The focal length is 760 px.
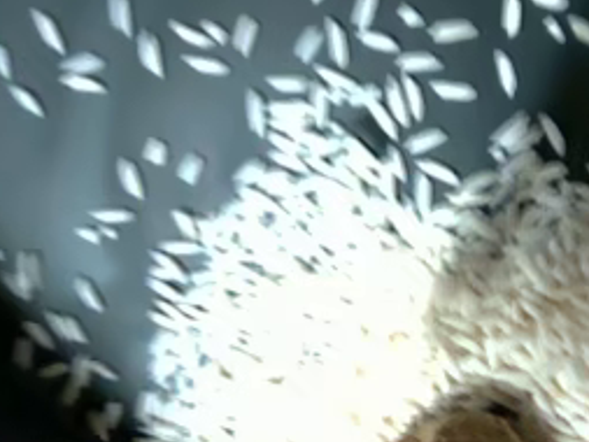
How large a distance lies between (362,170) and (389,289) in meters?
0.021

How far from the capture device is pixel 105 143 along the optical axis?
140mm

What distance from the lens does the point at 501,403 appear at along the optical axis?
0.132 meters

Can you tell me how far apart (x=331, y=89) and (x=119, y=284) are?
0.180 ft

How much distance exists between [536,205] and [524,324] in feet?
0.069

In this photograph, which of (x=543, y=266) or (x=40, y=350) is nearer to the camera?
(x=543, y=266)

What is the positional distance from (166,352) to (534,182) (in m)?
0.075

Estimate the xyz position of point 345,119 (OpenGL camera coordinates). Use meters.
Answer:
(0.009, 0.017, -0.127)

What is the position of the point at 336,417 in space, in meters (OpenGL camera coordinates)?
(0.008, -0.037, -0.141)

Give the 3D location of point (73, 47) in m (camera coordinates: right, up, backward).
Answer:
(-0.037, 0.029, -0.137)

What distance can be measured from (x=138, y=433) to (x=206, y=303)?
0.033m

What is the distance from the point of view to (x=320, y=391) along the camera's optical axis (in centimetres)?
14.1

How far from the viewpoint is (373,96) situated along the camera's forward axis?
0.409ft

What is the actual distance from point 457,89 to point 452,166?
0.013m

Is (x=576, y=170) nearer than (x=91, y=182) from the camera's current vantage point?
Yes

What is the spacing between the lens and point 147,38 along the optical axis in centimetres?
13.3

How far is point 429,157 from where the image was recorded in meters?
0.125

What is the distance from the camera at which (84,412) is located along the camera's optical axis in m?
0.156

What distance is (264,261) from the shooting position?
137 millimetres

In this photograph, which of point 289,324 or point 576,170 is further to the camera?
point 289,324

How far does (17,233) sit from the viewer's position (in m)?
0.149
